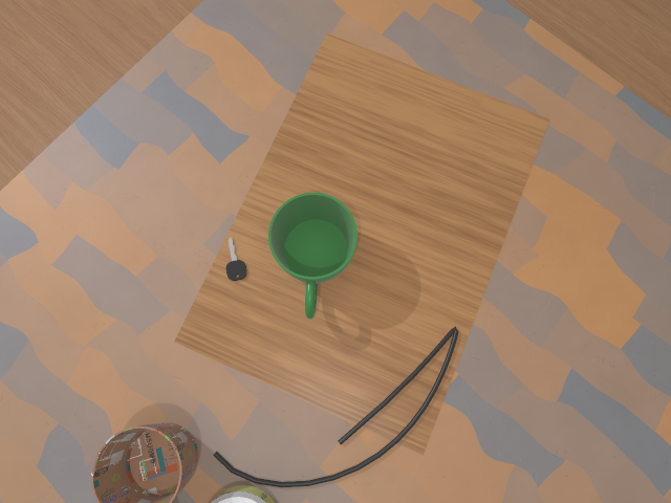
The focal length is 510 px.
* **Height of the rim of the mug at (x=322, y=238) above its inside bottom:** 7.1 centimetres
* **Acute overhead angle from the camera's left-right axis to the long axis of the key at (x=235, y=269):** 78°
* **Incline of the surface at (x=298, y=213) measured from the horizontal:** 84°
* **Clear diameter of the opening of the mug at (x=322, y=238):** 8.7 centimetres
